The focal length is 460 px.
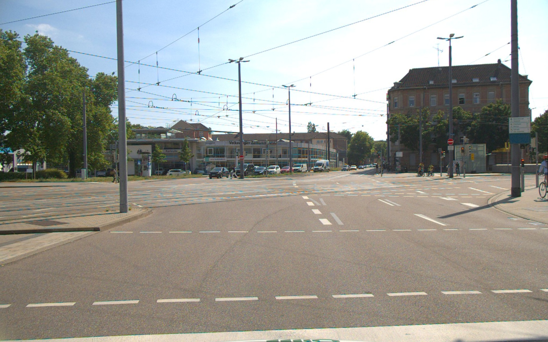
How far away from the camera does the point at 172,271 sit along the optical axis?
679 centimetres

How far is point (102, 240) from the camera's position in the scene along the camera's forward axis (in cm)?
973

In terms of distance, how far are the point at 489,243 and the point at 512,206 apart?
377 inches

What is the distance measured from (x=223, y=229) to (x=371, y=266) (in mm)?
5240

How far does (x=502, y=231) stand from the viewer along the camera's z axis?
455 inches

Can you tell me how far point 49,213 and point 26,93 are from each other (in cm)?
5219

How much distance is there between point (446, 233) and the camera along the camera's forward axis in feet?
36.4

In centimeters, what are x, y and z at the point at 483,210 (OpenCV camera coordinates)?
(754, 147, 1700)

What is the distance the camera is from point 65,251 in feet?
27.4

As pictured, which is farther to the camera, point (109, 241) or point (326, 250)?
point (109, 241)

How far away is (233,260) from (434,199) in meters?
15.8

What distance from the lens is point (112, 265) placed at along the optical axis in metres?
7.26

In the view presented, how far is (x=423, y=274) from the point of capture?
672 cm

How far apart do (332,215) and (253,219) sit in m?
2.76

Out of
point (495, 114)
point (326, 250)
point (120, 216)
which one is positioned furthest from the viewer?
point (495, 114)

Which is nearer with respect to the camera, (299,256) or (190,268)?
(190,268)

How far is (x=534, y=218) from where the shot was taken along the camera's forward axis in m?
14.5

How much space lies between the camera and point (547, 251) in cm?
865

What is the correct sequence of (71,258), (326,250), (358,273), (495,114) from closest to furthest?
1. (358,273)
2. (71,258)
3. (326,250)
4. (495,114)

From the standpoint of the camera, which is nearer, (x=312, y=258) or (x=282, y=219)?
(x=312, y=258)

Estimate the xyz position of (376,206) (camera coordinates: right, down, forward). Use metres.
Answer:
(3.87, 1.44, 18.29)

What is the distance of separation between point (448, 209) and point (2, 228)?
14.4 m

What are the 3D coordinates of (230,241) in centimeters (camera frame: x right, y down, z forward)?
(-100, 147, 969)
